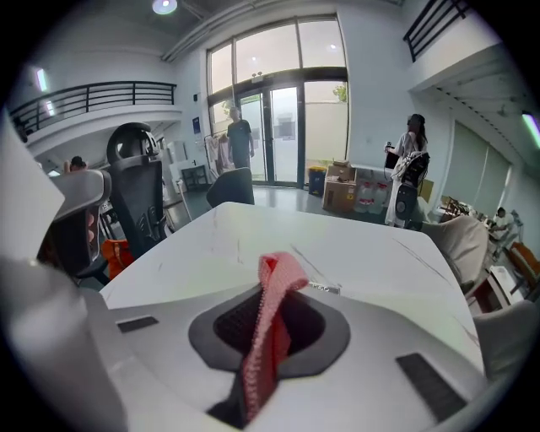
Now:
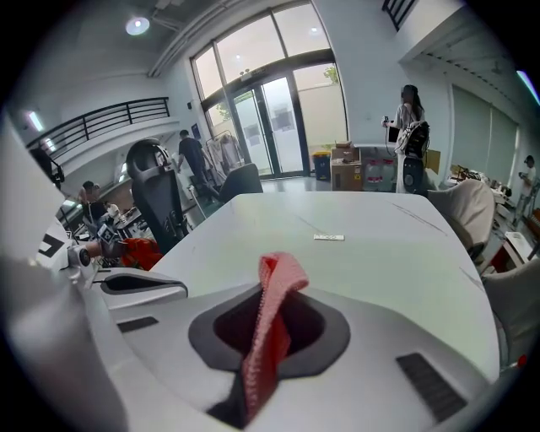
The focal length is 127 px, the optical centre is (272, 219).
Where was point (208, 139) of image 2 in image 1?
[207, 135]
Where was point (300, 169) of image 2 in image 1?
[294, 180]
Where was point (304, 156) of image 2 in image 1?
[300, 168]
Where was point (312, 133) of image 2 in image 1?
[311, 147]
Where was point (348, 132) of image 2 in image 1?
[346, 152]
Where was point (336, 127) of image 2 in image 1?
[336, 145]
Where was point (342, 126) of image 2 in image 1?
[342, 144]
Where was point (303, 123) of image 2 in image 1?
[304, 136]
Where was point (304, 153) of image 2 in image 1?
[300, 166]
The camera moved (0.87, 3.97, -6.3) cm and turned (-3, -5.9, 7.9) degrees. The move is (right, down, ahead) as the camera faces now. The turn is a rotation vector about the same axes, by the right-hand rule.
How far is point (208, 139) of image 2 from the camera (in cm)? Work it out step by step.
Match in image 1: (207, 135)
Lens distortion: too large to triangulate
Depth ≈ 307.5 cm
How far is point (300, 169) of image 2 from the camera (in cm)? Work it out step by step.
Match in image 1: (294, 180)
Lens distortion: small
Corrected for the turn = (294, 180) rotated by (3, 5.9, -7.9) degrees = (302, 168)
Disparity in x = 302 − 300 = 2 px, too small to triangulate
Depth ≈ 301.2 cm
